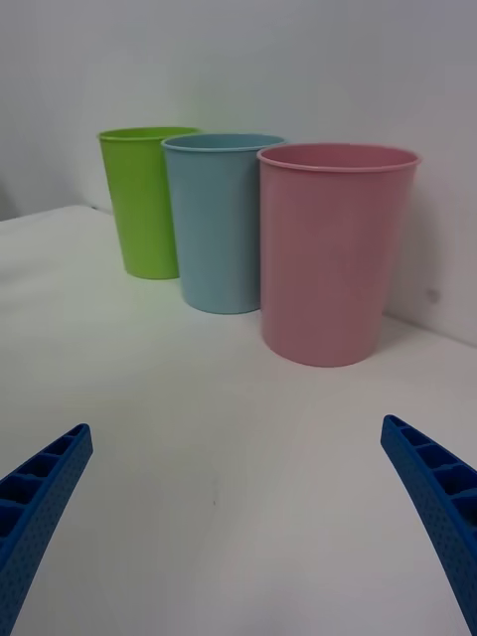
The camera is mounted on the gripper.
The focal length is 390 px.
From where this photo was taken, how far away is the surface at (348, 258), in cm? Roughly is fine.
39 cm or so.

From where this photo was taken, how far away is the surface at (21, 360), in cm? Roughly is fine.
48 cm or so.

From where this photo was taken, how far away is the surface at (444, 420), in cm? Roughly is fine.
38 cm or so.

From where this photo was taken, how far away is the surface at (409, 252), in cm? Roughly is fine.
50 cm or so.

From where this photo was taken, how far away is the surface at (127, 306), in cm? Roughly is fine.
59 cm or so.

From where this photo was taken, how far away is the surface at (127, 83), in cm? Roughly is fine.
75 cm or so.

